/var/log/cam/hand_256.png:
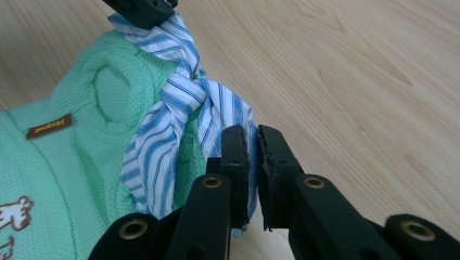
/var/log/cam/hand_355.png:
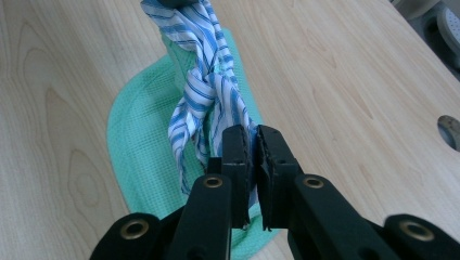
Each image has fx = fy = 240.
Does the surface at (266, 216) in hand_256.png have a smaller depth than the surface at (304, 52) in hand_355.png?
yes
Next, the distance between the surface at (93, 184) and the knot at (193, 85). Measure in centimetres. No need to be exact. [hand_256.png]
approximately 10 centimeters
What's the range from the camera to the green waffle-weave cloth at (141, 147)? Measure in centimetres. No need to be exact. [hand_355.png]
approximately 18 centimeters
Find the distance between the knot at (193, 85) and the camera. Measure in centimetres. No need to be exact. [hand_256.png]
approximately 10 centimeters
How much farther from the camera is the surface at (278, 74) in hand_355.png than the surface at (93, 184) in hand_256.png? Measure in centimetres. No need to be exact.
11 centimeters
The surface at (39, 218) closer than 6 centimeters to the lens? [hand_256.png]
no
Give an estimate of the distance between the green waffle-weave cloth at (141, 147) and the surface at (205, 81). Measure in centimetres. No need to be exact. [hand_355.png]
approximately 11 centimeters
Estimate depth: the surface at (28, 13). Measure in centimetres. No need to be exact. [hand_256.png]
approximately 22 centimeters
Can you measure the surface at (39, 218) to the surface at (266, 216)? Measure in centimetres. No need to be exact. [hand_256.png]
approximately 14 centimeters
